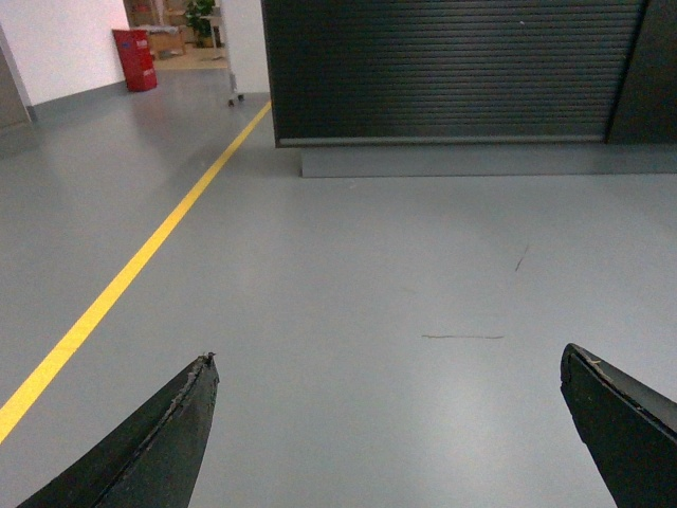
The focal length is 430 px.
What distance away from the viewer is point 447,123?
1.66m

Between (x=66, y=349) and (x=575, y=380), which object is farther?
(x=66, y=349)

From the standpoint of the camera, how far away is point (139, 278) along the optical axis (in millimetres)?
1166

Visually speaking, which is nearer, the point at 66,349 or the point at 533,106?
the point at 66,349

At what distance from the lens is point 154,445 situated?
2.89 inches

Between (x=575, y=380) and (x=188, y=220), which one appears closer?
(x=575, y=380)

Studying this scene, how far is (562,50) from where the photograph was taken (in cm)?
153.4

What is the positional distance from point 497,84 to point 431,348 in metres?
1.16

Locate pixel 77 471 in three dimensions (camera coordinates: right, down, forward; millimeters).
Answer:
(-43, 34, 67)

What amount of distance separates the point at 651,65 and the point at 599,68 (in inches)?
7.08

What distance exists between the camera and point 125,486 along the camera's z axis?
0.07m

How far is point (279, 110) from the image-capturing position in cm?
163.1

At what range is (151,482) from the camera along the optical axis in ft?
0.24

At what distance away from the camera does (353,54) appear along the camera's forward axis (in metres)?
1.54

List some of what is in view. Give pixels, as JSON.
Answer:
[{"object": "red bin", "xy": [133, 58]}, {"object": "white wall", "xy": [62, 41]}]

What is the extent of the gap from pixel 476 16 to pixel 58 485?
1756mm

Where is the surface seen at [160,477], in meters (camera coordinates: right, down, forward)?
(-0.034, 0.039, 0.075)
